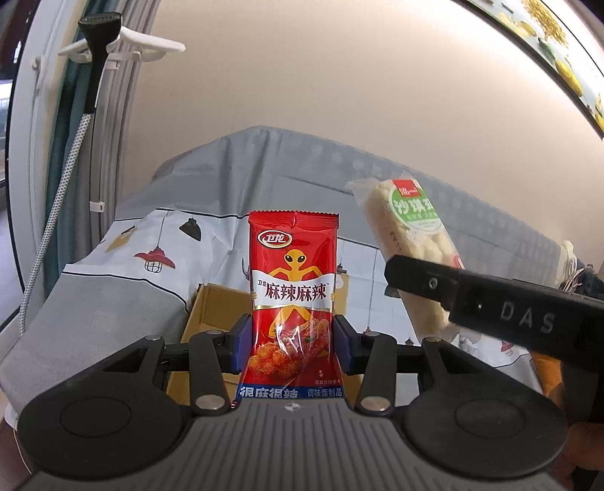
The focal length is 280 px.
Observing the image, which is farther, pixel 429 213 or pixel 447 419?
pixel 429 213

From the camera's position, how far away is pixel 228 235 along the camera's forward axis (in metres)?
0.66

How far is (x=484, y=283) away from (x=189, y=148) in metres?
0.95

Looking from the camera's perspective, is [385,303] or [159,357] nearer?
[159,357]

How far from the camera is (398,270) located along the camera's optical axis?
132 millimetres

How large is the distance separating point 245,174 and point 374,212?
1.905 feet

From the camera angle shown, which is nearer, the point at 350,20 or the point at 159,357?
the point at 159,357

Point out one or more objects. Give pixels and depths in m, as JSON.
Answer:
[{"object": "red spicy snack packet", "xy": [293, 287], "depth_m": 0.157}, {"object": "open cardboard box", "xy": [211, 306], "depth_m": 0.524}, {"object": "white bracket", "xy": [125, 42], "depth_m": 0.424}]

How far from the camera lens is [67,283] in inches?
12.86

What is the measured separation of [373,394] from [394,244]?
11.1cm

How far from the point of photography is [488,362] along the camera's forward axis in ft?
2.35

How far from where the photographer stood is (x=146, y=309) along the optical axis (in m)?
0.37

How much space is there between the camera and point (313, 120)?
32.10 inches

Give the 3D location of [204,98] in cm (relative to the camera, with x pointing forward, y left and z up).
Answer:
(78.5, 30.2, 50.2)

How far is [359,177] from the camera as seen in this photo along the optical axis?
2.457 feet

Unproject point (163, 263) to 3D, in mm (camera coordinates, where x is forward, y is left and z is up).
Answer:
(463, 237, -20)

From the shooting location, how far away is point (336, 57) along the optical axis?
2.417ft

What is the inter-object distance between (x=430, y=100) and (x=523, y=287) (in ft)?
3.21
